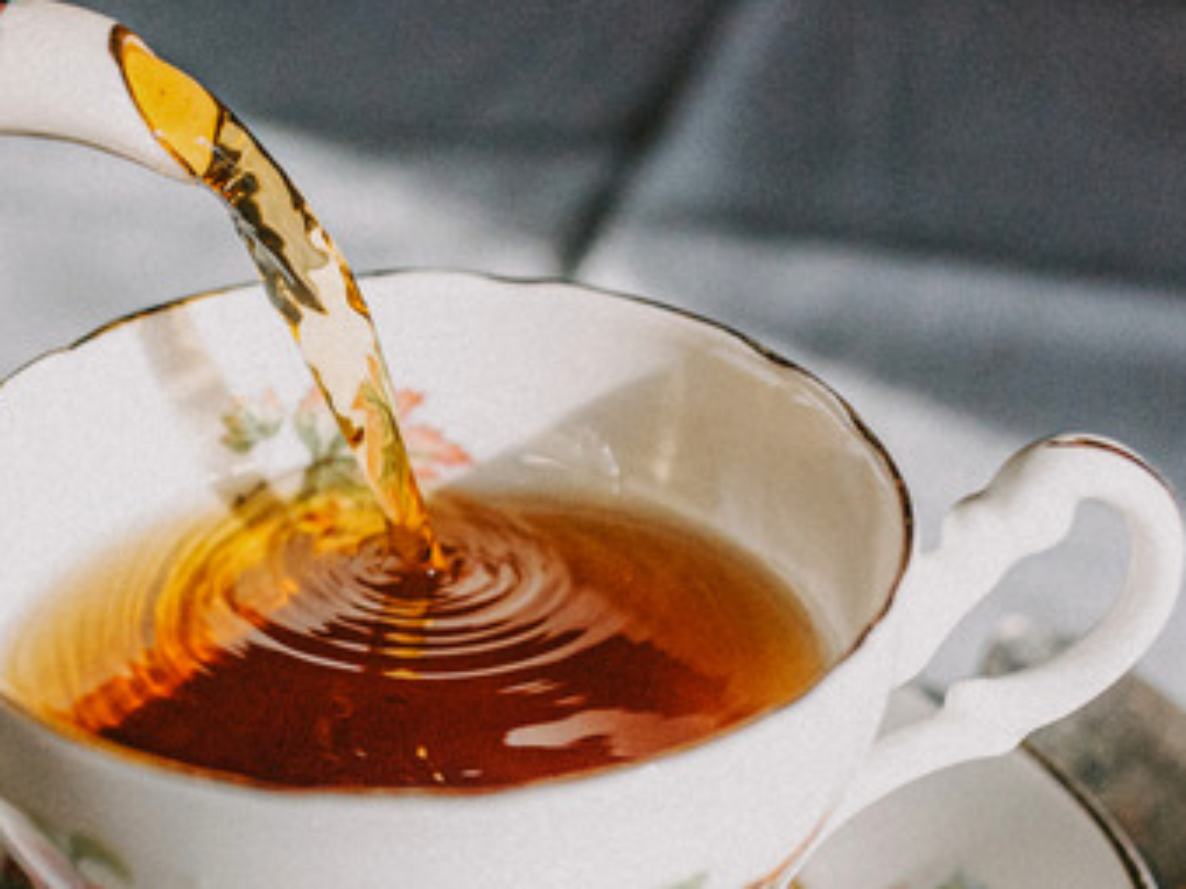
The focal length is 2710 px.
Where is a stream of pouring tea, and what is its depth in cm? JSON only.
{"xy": [292, 281], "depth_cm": 23.8}
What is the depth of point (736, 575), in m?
0.247
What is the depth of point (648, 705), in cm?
23.3
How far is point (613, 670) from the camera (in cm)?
23.8
